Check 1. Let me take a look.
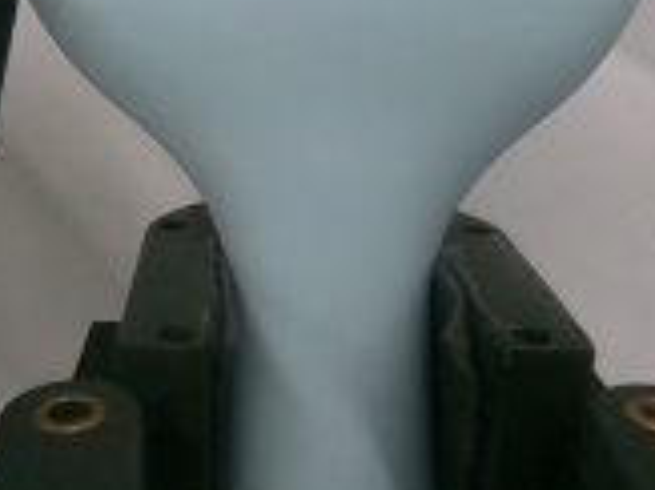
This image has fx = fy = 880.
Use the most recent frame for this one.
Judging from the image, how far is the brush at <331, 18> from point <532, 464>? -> 4.2 cm
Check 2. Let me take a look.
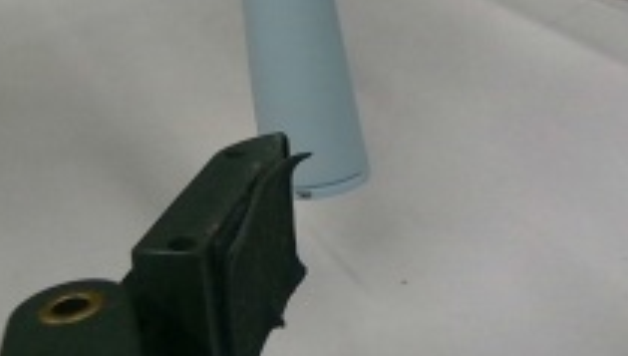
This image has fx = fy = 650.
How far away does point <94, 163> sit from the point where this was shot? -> 27.4 cm
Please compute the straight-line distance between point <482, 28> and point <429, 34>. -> 2.5 cm
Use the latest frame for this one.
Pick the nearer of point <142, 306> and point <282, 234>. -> Point <142, 306>
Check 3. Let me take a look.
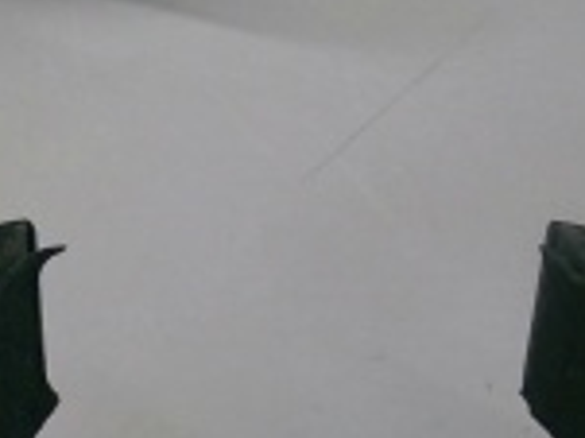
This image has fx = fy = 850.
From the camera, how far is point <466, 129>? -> 25.1 cm
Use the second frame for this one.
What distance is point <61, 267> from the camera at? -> 23.5 cm
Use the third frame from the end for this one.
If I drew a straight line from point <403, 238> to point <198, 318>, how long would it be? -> 2.3 cm
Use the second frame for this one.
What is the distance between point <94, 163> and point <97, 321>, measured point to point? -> 21.5 cm
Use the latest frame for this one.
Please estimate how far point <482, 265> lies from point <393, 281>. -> 2.2 cm
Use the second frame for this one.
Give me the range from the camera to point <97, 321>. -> 6.9 cm
